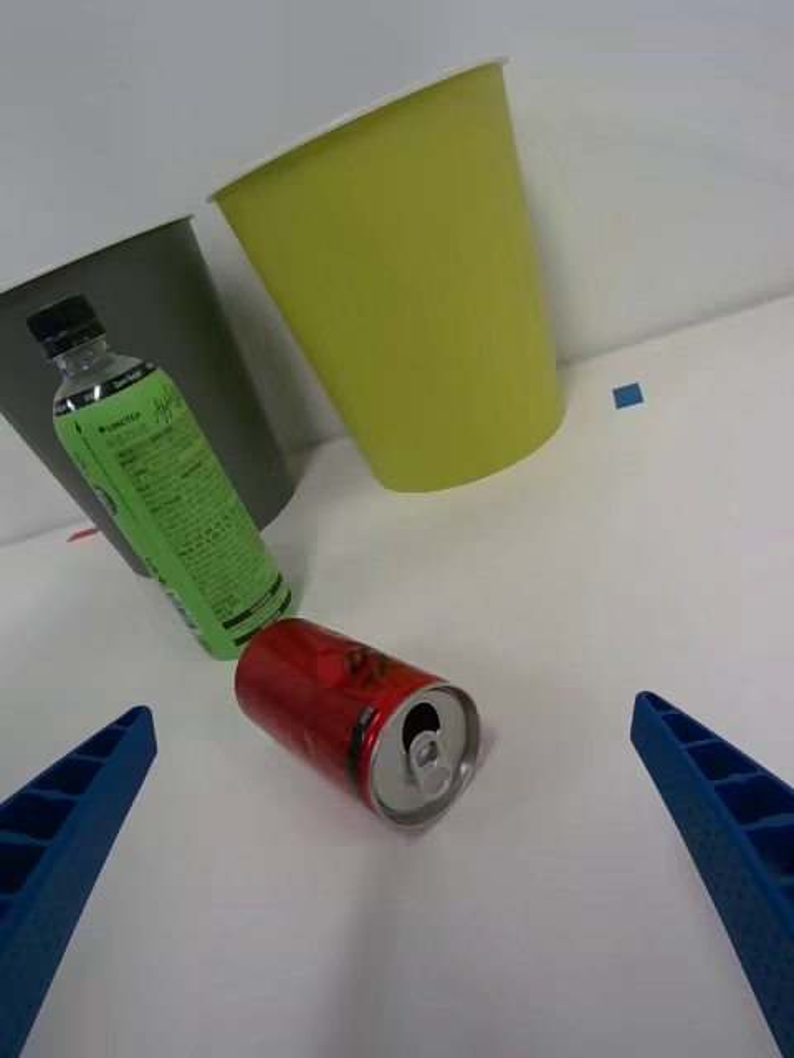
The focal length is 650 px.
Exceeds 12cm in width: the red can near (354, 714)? No.
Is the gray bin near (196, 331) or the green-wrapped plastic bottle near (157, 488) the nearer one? The green-wrapped plastic bottle.
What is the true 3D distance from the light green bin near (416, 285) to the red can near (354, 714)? Approx. 10.4in.
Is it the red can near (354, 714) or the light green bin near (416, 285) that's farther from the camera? The light green bin.
